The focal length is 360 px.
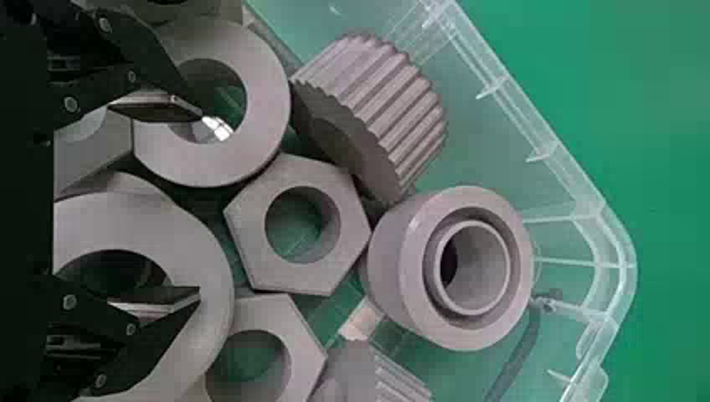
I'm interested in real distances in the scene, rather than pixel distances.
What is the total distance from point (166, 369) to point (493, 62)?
215 millimetres

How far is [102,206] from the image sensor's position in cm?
15.3

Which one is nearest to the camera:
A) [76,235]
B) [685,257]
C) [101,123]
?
[76,235]

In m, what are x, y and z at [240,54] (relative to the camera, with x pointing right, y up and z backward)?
(-0.068, 0.088, -0.211)

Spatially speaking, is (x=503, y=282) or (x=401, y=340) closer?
(x=503, y=282)

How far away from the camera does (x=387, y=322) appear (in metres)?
0.301

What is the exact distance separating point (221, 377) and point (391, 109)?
214mm

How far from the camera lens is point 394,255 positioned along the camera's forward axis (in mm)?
205

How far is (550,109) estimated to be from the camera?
40.5 centimetres

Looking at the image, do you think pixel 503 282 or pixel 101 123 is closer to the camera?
pixel 101 123

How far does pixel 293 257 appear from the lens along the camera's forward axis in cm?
27.2

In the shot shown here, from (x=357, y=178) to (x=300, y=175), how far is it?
41 mm

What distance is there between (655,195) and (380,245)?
428 millimetres

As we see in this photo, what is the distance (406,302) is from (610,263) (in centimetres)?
12.8

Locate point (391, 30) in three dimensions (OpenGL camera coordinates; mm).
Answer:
(20, 100, -207)

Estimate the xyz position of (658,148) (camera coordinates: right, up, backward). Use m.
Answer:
(0.388, 0.072, -0.459)

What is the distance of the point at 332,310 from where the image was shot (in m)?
0.289

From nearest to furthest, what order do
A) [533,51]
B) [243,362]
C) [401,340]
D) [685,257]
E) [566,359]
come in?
[566,359] < [243,362] < [401,340] < [533,51] < [685,257]

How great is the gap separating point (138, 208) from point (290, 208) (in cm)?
13.4

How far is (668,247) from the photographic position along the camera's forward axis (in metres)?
0.449

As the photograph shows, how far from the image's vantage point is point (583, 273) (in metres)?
0.227

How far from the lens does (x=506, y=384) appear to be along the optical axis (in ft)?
0.730

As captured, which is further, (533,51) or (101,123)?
(533,51)
